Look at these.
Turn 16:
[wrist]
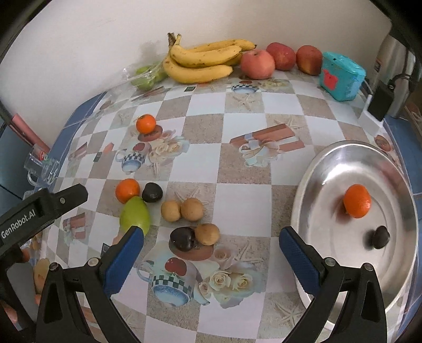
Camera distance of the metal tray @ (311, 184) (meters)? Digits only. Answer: 0.150
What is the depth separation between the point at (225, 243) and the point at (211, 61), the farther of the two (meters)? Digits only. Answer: 0.100
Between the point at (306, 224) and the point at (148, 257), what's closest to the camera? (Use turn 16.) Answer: point at (306, 224)
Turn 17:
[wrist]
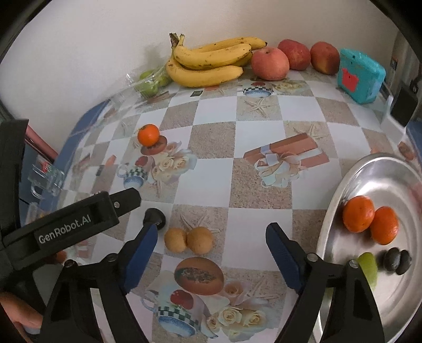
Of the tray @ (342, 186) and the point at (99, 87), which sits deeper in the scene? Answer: point at (99, 87)
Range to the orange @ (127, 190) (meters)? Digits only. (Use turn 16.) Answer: 0.192
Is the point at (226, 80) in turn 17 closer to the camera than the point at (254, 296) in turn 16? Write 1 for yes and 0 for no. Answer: 0
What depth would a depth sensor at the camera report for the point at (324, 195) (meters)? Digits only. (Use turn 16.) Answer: 0.160
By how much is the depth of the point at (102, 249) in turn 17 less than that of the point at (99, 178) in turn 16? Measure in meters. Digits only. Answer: 0.066
